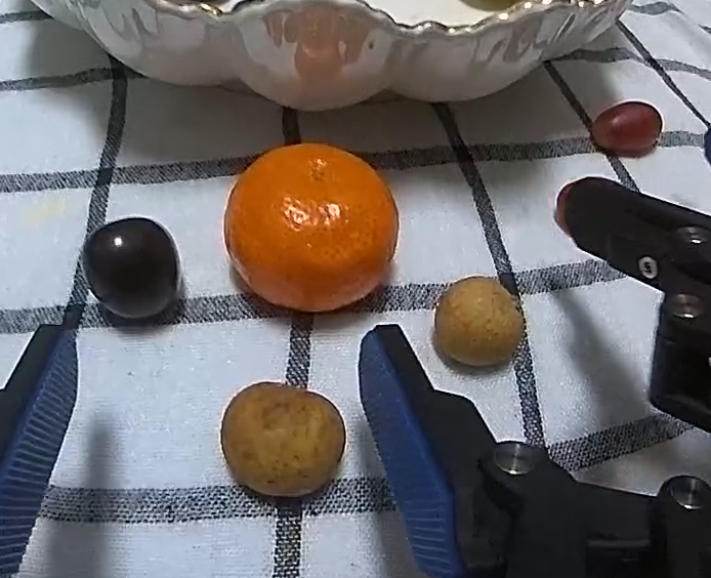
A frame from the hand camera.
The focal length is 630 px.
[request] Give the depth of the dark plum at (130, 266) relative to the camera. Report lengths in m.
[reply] 0.144
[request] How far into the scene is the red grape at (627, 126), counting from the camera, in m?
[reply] 0.213
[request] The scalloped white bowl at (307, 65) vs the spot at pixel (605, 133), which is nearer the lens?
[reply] scalloped white bowl at (307, 65)
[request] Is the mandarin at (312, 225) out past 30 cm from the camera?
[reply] No
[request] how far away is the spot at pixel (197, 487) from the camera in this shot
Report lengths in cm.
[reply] 13.7
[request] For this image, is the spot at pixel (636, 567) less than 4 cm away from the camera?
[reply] No
